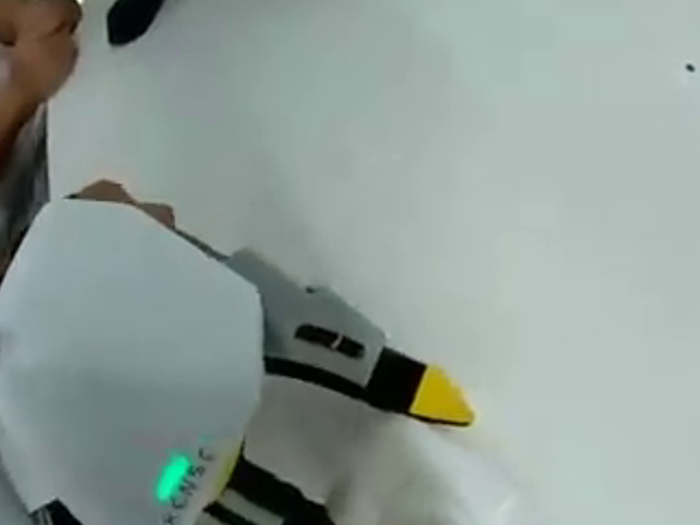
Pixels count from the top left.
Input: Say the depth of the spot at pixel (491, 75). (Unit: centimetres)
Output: 34.0 centimetres
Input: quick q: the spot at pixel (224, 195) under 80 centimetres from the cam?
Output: yep
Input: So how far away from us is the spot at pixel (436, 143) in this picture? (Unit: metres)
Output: 0.334 metres
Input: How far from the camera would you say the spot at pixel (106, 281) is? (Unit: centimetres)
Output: 8.4 centimetres
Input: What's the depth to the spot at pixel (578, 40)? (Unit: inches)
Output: 13.2 inches
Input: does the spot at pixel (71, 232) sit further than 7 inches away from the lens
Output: nope
